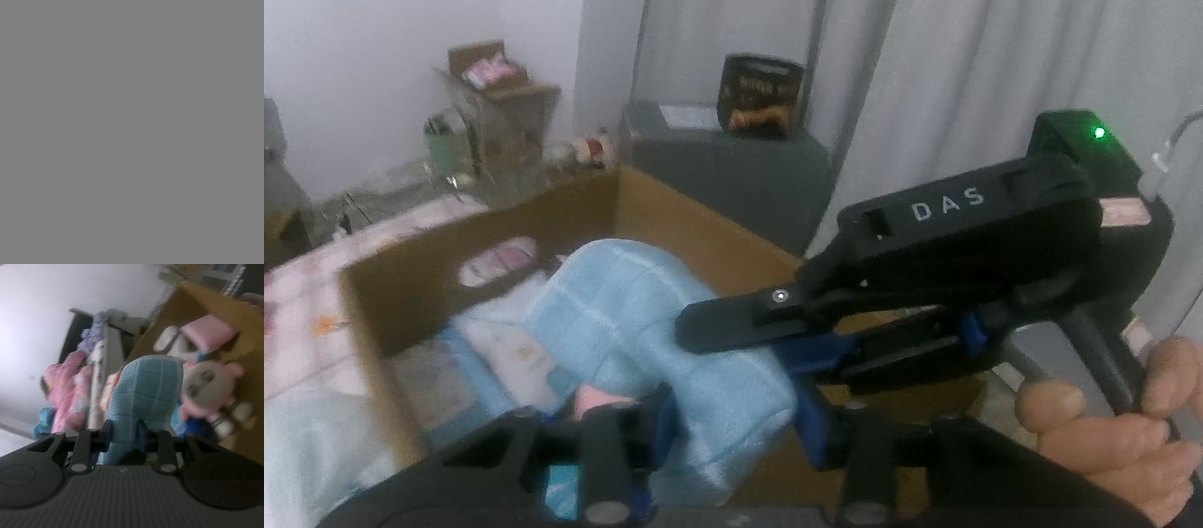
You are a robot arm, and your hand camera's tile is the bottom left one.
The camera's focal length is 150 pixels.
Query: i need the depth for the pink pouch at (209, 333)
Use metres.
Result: Approx. 0.26 meters
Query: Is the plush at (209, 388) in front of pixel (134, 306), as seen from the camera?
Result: Yes
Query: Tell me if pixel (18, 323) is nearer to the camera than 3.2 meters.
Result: Yes
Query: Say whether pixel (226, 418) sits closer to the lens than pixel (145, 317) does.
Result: Yes
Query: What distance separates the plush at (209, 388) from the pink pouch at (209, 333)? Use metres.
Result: Approx. 0.13 meters
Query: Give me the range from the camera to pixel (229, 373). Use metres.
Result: Approx. 0.20 meters
